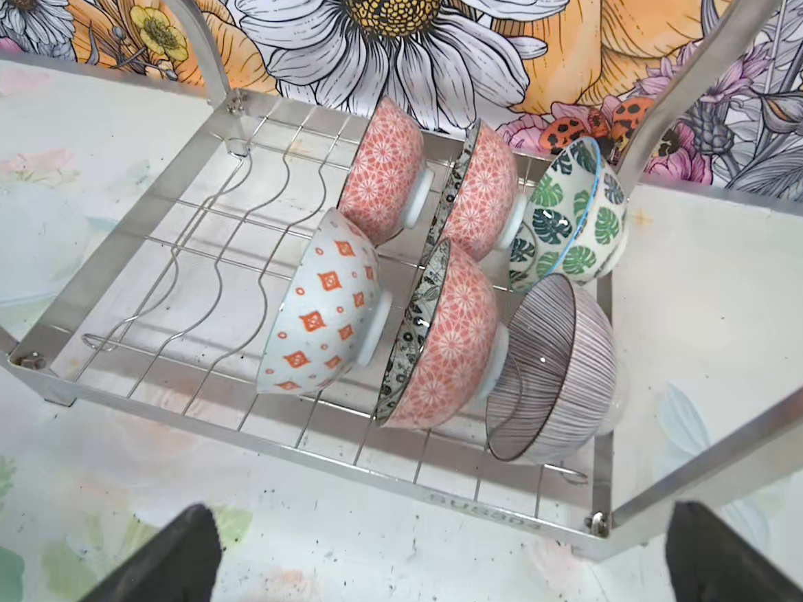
Moving straight along its axis, the tool tip reaches the level of the white bowl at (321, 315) after 5.9 in.
I need to move sideways to line up with the white bowl, and the move is 2.5 in left.
